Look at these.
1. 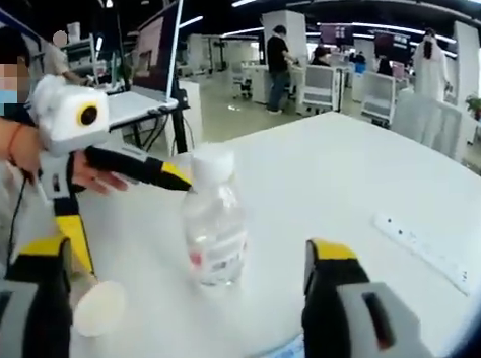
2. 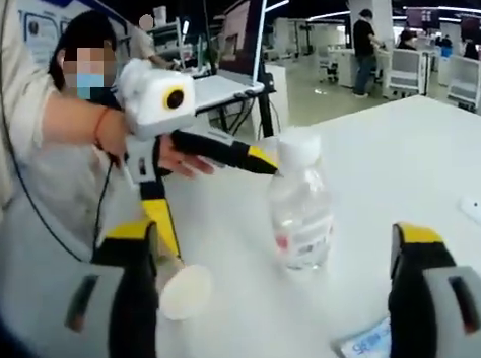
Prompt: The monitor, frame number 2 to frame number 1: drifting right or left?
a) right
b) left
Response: b

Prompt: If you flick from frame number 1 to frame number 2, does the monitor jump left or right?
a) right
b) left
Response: a

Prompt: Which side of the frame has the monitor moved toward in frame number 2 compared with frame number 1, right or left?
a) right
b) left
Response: a

